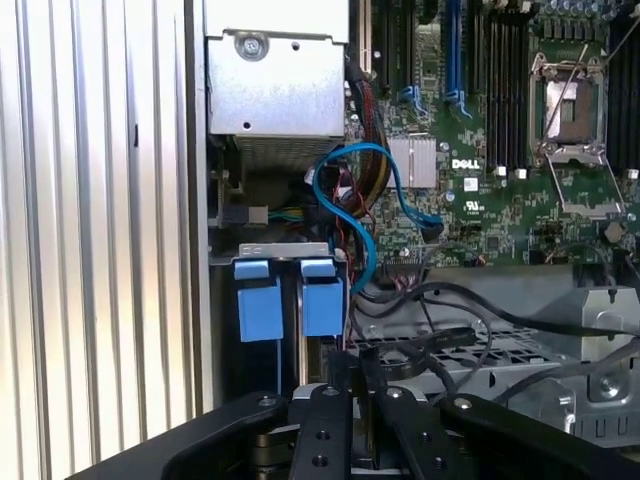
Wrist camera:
Query: How far is the surface at x=613, y=249 from where the picture was taken?
Result: around 37.8 centimeters
Query: Checking: how far is the surface at x=364, y=338 from my camera right now?
Result: around 34.8 centimeters
Query: How far does the camera sit from the surface at x=141, y=390?
Result: around 33.4 centimeters
Query: Estimate the camera's range to the surface at x=598, y=93.
Result: around 36.4 centimeters
Query: Need depth of the surface at x=480, y=140 from the camera.
Result: around 35.0 centimeters
